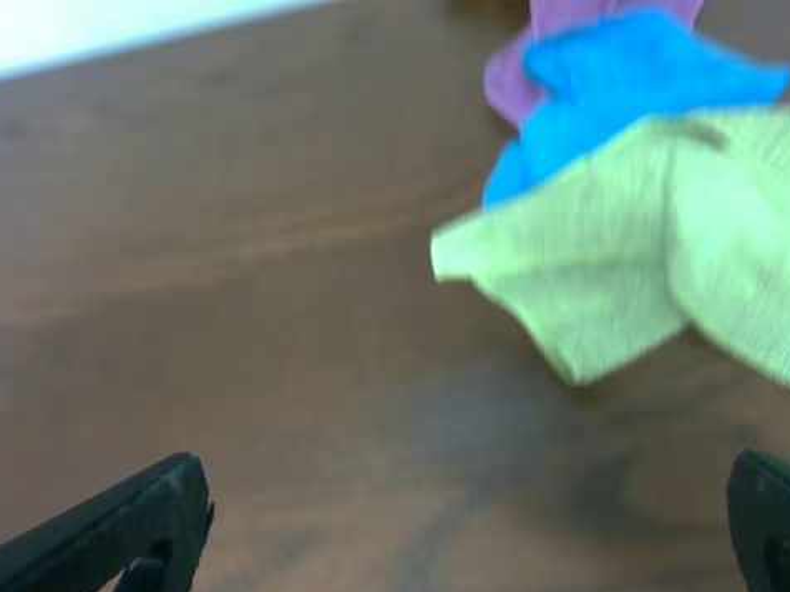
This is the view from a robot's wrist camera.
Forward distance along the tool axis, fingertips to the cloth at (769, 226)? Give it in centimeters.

Around 21.7cm to go.

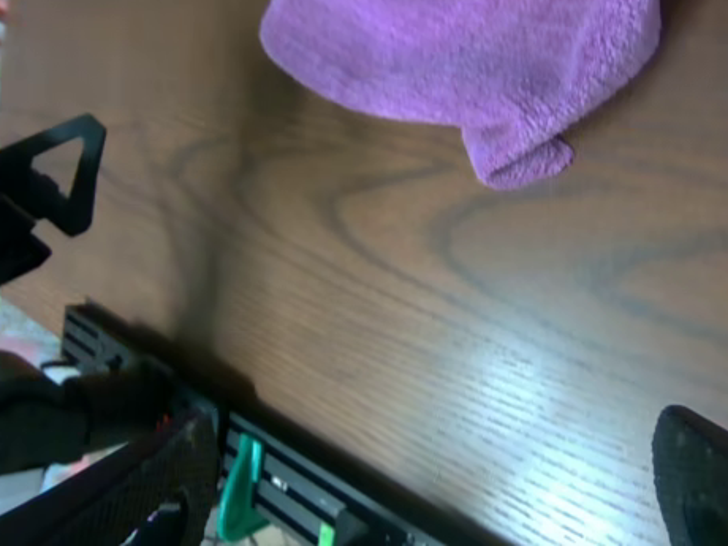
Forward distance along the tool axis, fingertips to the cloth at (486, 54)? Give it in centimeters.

Around 22.6cm to go.

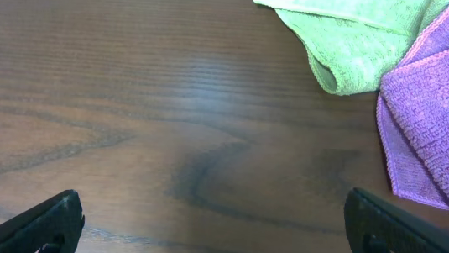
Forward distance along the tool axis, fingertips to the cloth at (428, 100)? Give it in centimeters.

Around 9.8cm to go.

